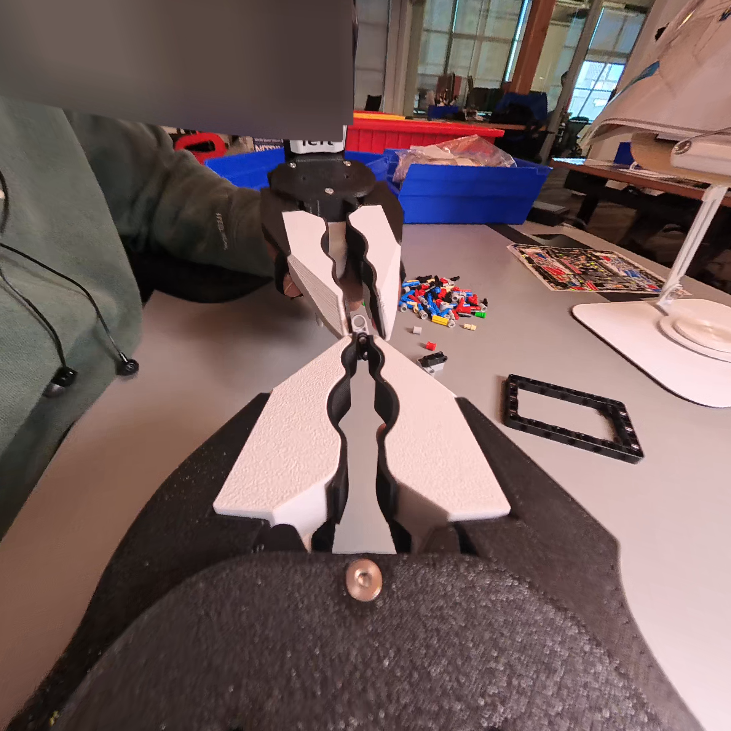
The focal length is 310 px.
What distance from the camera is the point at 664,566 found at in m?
0.163

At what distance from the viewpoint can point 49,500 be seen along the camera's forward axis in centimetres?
17.3

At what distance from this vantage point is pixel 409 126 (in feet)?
2.336

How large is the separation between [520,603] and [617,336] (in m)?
0.379

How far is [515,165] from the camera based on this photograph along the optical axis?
0.599 metres

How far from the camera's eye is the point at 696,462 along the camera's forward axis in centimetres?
21.5

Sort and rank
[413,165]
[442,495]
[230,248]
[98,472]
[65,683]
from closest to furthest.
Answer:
1. [65,683]
2. [442,495]
3. [98,472]
4. [230,248]
5. [413,165]

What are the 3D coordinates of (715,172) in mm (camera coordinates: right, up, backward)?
(306, 169, -268)

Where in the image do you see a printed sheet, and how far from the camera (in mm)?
[585, 268], 476 mm

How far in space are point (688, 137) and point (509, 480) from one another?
0.403m

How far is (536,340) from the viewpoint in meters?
0.321

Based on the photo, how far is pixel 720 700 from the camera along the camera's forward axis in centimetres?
12.6

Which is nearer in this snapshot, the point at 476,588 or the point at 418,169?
the point at 476,588

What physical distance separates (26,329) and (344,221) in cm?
19.7

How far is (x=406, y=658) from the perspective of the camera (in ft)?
0.137

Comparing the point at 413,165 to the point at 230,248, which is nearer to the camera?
the point at 230,248

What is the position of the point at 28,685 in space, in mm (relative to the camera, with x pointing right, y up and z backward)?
(-131, -124, -119)

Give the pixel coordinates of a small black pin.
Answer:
(362, 343)

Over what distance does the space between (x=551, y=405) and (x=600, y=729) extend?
246mm
